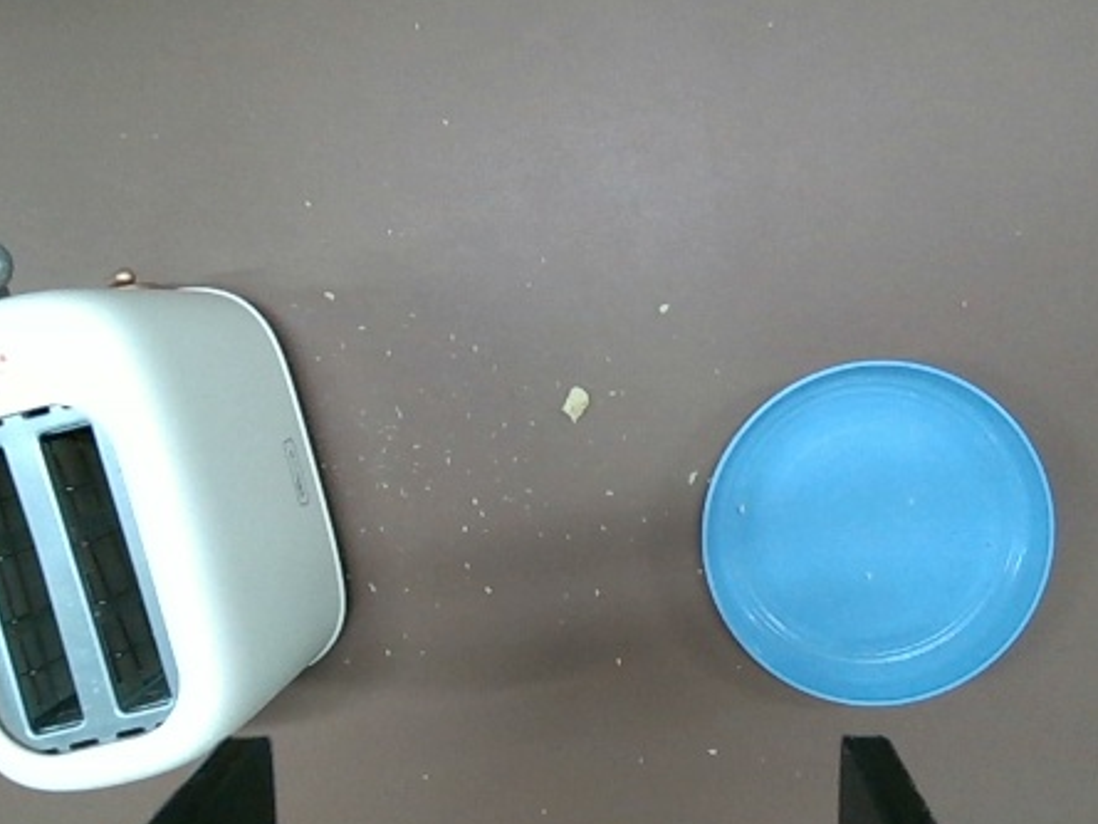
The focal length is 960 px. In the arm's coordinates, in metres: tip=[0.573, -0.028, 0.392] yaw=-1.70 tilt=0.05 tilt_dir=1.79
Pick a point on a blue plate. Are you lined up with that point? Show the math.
Blue plate: pixel (879, 501)
Going straight down, the gripper lands at: (638, 427)
Error right in the picture ≈ 0.139 m
Error up in the picture ≈ -0.044 m
Picture right, in the arm's axes = (cos(yaw), sin(yaw)) = (cos(-1.70), sin(-1.70)) = (-0.129, -0.992)
Picture up, in the arm's axes = (-sin(yaw), cos(yaw)) = (0.992, -0.129)
Move = error right * picture right + error up * picture up = 0.139 * (-0.129, -0.992) + (-0.044) * (0.992, -0.129) = (-0.062, -0.132) m
New position = tip + move = (0.573, -0.028) + (-0.062, -0.132) = (0.511, -0.160) m
Length of the move = sqrt((-0.062)^2 + (-0.132)^2) = 0.146 m
Lined up (within 0.02 m)? 0.146 >= 0.02, so no
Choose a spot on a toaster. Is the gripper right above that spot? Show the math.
Toaster: pixel (100, 459)
Going straight down, the gripper lands at: (638, 427)
Error right in the picture ≈ -0.237 m
Error up in the picture ≈ 0.011 m (measured parallel to the ground, though from here the point appears below the landing spot)
Picture right, in the arm's axes = (cos(yaw), sin(yaw)) = (cos(-1.70), sin(-1.70)) = (-0.129, -0.992)
Picture up, in the arm's axes = (-sin(yaw), cos(yaw)) = (0.992, -0.129)
Move = error right * picture right + error up * picture up = -0.237 * (-0.129, -0.992) + 0.011 * (0.992, -0.129) = (0.041, 0.234) m
New position = tip + move = (0.573, -0.028) + (0.041, 0.234) = (0.614, 0.206) m
Length of the move = sqrt(0.041^2 + 0.234^2) = 0.238 m
Lined up (within 0.02 m)? 0.238 >= 0.02, so no
